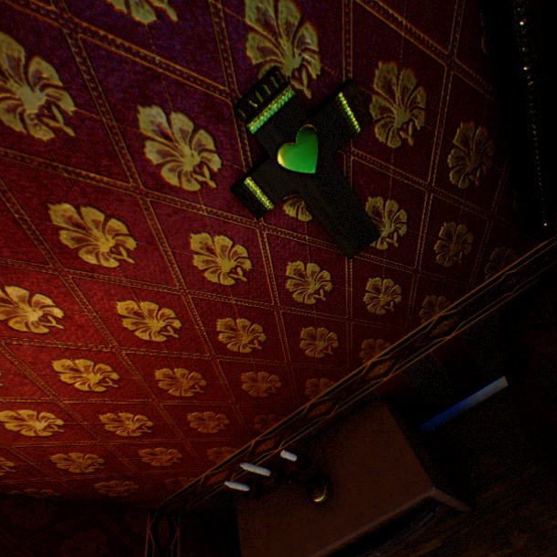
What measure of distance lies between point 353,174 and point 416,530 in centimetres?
219

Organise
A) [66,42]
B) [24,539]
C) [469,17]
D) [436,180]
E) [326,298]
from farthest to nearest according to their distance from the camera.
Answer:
[24,539] → [326,298] → [436,180] → [469,17] → [66,42]

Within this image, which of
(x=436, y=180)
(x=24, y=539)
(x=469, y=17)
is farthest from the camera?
(x=24, y=539)

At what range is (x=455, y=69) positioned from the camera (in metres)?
0.85

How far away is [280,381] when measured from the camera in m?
1.47

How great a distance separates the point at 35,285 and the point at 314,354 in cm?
111

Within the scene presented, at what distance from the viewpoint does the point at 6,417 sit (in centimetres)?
116

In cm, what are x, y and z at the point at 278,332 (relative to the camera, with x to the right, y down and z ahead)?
(0, 23, 127)

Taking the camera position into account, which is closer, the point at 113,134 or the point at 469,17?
the point at 113,134

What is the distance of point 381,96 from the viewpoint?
84 centimetres

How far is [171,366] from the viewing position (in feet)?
4.02

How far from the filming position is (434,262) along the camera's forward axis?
50.0 inches

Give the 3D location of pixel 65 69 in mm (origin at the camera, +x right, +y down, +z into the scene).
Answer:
(-470, -460, 646)

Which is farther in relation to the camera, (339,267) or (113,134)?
(339,267)

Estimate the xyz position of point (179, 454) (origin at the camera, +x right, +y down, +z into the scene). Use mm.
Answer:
(-549, 975, 1611)

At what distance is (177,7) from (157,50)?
0.31 ft

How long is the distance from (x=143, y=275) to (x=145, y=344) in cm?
32

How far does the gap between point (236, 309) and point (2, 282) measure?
72cm

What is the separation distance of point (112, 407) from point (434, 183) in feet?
5.19

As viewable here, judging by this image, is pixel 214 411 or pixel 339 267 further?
pixel 214 411

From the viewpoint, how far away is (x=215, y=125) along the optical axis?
0.78 m

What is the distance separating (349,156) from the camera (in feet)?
3.00

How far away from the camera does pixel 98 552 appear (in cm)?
155
